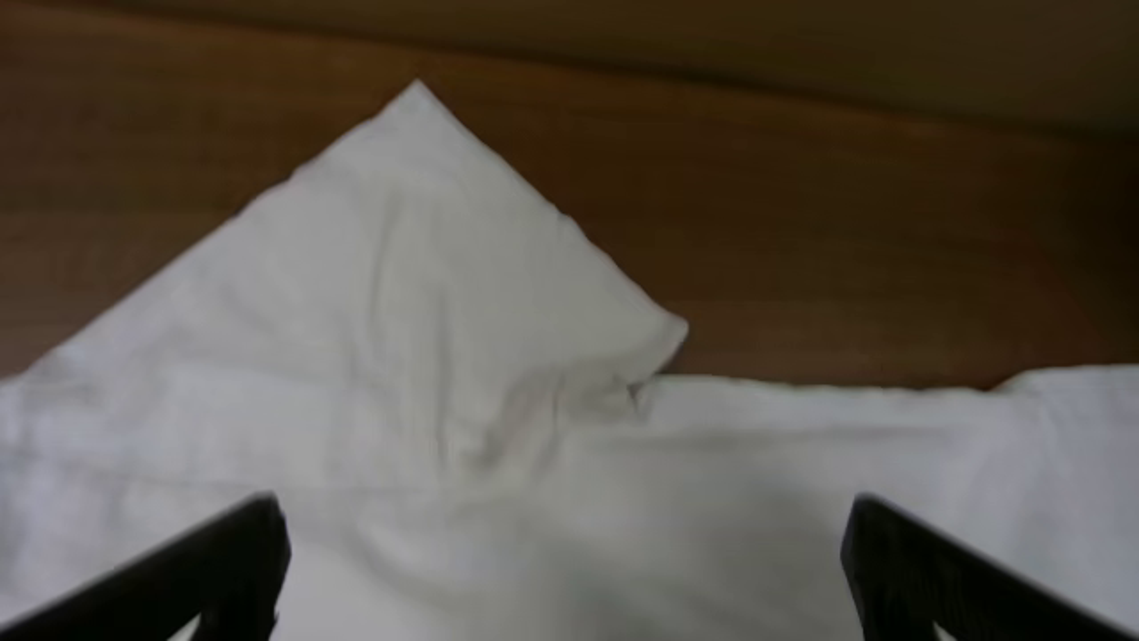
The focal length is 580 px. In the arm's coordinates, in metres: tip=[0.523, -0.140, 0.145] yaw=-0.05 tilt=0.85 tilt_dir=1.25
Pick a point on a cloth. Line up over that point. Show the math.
Cloth: at (385, 358)
Spot straight below the gripper: (456, 530)
Offset right in the picture ≈ -0.035 m
Offset up in the picture ≈ 0.067 m
Picture right, in the arm's axes = (cos(yaw), sin(yaw)) = (cos(-0.05), sin(-0.05)) = (0.999, -0.050)
Picture up, in the arm's axes = (-sin(yaw), cos(yaw)) = (0.050, 0.999)
Move = offset right × picture right + offset up × picture up = -0.035 × (0.999, -0.050) + 0.067 × (0.050, 0.999) = (-0.032, 0.069) m
Goal = tip + move = (0.523, -0.140) + (-0.032, 0.069) = (0.491, -0.071) m
Distance to move = √((-0.032)² + 0.069²) = 0.076 m
Lined up before the move (within 0.02 m)? 0.076 ≥ 0.02, so no
